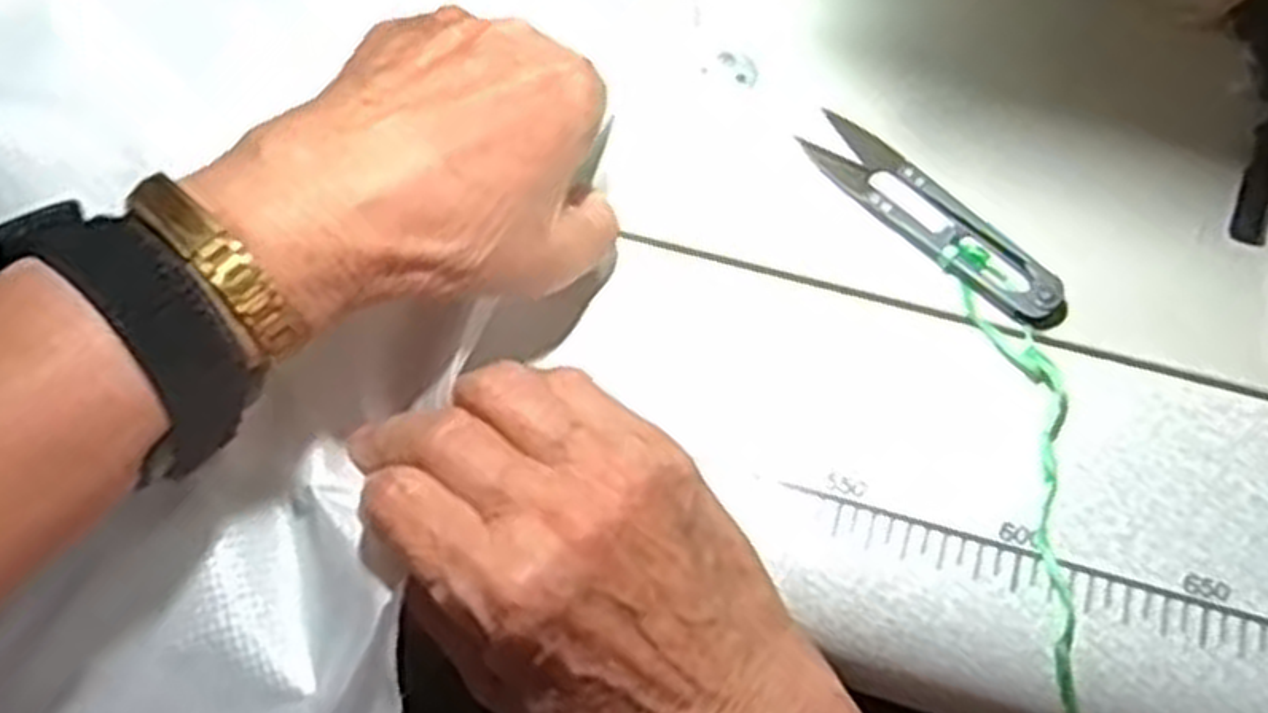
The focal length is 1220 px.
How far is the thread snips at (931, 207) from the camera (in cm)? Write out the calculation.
Endpoints: (799, 137), (1046, 329)
True size ≈ 9.9 cm
Size in the image = √((1046 − 799)² + (329 − 137)²) = 313 px
Depth = focal length × true size ÷ size in the image = 1220 × 9.9 ÷ 313 = 38.6 cm
